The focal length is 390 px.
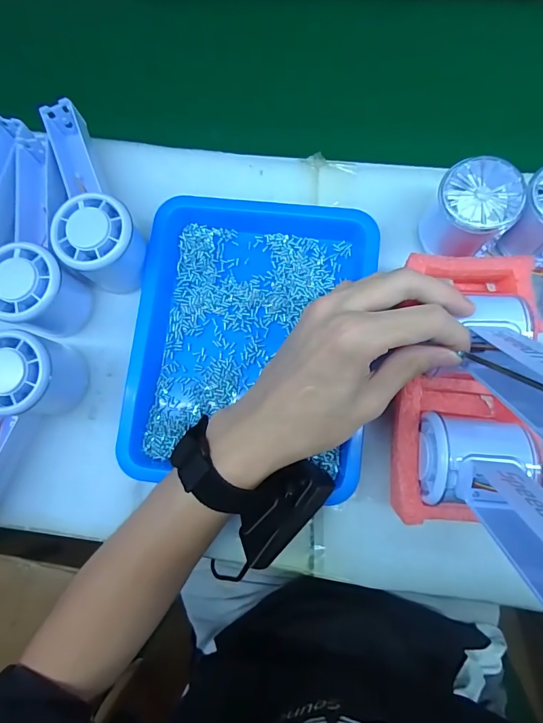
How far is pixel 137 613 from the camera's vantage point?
0.25m

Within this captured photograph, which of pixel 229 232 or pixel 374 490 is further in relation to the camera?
pixel 229 232

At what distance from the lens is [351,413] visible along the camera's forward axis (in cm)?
21.5

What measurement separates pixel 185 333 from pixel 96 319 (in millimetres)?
79

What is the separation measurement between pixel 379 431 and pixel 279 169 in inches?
9.25

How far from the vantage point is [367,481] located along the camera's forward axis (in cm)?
29.6

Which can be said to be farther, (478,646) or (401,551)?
(478,646)

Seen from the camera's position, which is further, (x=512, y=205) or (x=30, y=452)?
(x=30, y=452)

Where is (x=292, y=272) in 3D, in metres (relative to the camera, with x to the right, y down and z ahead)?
(0.017, -0.072, 0.320)

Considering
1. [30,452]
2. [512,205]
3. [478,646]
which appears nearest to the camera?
[512,205]

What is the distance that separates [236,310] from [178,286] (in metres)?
0.05

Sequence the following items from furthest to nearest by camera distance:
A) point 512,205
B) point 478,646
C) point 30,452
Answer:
point 478,646
point 30,452
point 512,205

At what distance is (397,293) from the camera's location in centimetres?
21.4

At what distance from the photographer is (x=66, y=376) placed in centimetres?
30.9

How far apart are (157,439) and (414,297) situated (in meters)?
0.21

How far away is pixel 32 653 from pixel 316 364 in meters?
0.26

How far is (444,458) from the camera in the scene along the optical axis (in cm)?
22.9

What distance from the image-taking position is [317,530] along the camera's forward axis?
11.68 inches

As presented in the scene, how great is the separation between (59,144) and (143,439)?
0.25m

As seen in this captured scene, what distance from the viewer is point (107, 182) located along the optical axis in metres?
0.33

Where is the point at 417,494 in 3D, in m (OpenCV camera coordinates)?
(0.093, 0.085, 0.252)

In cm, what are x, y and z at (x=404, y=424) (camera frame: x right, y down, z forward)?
(8.8, 4.1, 26.0)

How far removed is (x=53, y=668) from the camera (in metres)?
0.24
